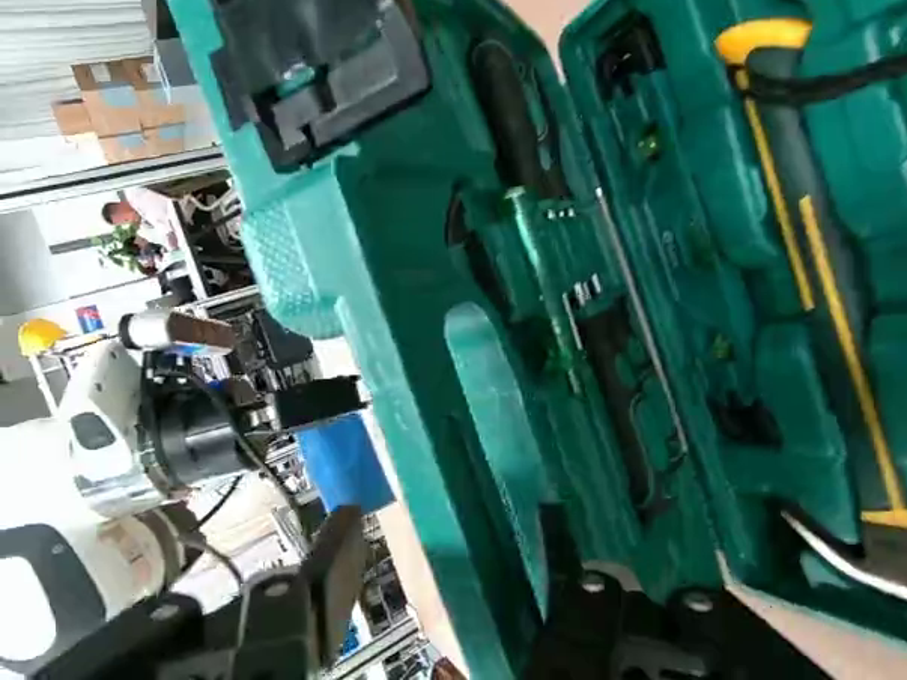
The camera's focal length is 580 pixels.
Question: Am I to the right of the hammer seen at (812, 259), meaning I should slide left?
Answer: No

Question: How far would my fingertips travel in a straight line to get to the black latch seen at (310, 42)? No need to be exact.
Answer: 12 centimetres

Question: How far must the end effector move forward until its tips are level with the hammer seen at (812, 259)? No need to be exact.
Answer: 11 centimetres

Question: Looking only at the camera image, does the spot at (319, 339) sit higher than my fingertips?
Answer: Yes

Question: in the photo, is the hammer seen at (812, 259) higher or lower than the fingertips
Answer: Higher

